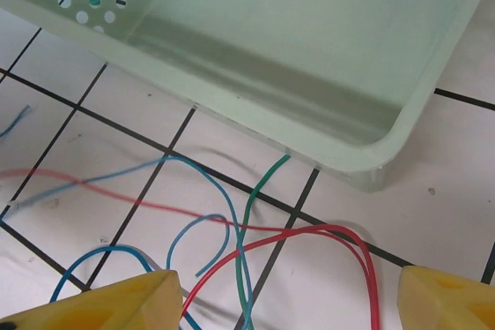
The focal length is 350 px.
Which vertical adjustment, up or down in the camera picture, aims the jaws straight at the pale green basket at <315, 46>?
up
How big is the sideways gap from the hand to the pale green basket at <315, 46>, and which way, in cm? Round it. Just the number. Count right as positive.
2
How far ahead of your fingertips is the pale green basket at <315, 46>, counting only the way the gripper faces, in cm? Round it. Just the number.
18
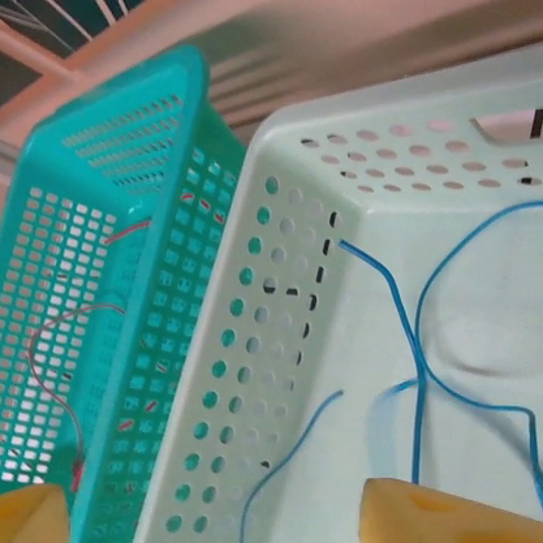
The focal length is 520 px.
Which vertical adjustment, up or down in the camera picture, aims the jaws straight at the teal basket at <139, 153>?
up
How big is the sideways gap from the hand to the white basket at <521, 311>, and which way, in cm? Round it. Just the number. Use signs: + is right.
13
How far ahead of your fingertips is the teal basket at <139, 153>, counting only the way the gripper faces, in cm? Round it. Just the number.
32
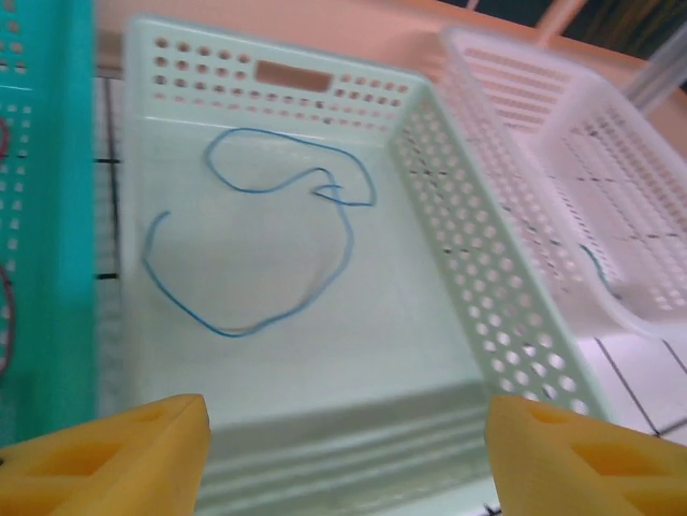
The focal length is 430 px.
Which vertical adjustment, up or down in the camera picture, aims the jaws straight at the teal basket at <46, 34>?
up
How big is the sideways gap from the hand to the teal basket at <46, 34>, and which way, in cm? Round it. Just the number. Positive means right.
-21
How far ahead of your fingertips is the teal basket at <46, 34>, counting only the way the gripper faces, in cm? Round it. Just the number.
26
